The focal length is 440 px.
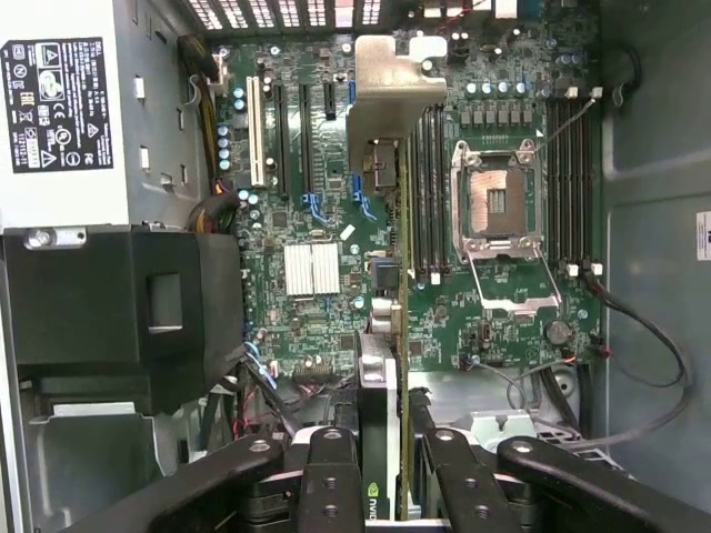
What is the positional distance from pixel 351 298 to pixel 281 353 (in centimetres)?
7.6

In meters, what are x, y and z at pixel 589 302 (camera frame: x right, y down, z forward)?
(0.204, 0.027, 0.378)

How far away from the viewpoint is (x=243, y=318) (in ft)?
1.213

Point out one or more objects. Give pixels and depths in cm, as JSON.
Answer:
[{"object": "gpu", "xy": [378, 389], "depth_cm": 13.2}]

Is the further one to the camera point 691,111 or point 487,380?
point 487,380

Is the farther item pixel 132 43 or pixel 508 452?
pixel 132 43

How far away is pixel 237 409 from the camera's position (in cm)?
35.4

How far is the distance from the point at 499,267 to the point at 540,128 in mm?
122

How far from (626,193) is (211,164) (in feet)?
1.091

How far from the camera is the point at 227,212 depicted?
12.43 inches

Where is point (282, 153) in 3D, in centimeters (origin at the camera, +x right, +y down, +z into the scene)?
(-5.9, -9.7, 35.8)

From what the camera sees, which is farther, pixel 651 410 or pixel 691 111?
pixel 651 410

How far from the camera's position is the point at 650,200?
12.48 inches

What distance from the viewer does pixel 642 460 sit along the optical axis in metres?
0.336

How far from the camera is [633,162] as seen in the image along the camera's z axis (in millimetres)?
336

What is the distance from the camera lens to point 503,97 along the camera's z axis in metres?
0.363

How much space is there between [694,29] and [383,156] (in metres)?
0.272

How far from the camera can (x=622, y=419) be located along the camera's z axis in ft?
1.173
